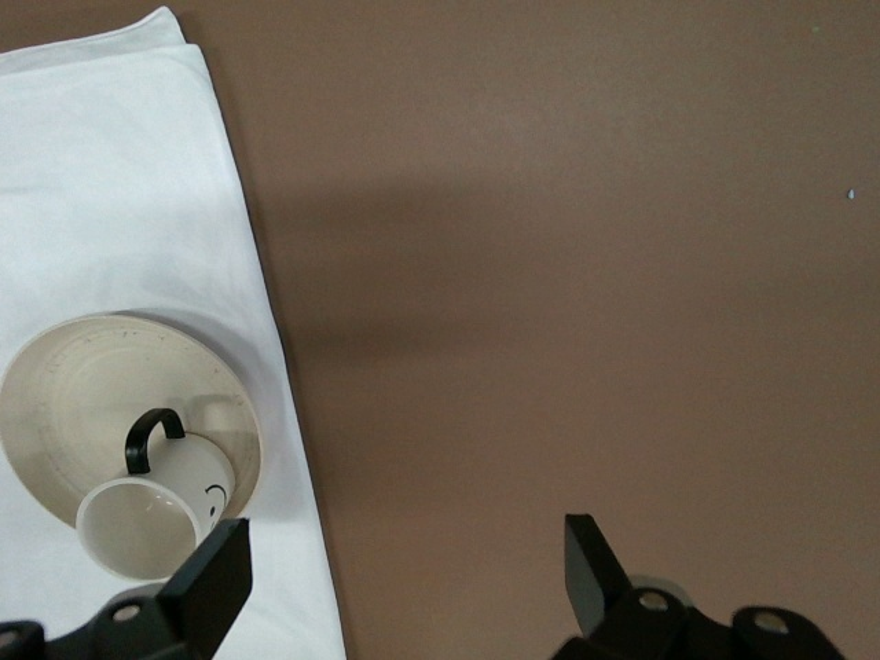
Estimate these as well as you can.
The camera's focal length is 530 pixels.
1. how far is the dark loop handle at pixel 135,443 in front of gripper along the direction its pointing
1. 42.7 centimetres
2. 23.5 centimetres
2
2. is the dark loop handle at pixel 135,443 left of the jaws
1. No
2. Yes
2
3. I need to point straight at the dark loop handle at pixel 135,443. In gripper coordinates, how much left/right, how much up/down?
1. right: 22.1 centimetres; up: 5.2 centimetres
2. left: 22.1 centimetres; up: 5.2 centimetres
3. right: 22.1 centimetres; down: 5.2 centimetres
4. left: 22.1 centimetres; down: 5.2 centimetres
4
